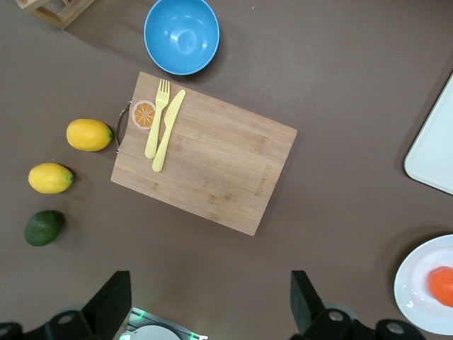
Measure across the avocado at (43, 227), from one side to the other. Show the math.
Physical span ≈ 6.6 cm
Opposite edges: (32, 216), (55, 239)
Span in the image = √((55 − 32)² + (239 − 216)²) = 33 px
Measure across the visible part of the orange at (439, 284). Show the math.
Physical span ≈ 6.5 cm
Opposite edges: (439, 268), (439, 302)
Span in the image = 302 − 268 = 34 px
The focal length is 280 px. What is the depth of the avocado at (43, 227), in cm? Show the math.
Distance = focal length × physical span ÷ span in the image = 280 × 6.6 ÷ 33 = 56.0 cm
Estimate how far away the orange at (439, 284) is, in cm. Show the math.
Distance = focal length × physical span ÷ span in the image = 280 × 6.5 ÷ 34 = 53.5 cm
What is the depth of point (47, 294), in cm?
67.3
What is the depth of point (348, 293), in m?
0.602
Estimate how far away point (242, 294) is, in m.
0.624
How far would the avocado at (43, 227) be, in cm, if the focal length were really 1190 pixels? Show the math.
Distance = focal length × physical span ÷ span in the image = 1190 × 6.6 ÷ 33 = 238.0 cm
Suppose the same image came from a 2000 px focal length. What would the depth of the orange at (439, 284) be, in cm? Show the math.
Distance = focal length × physical span ÷ span in the image = 2000 × 6.5 ÷ 34 = 382.4 cm
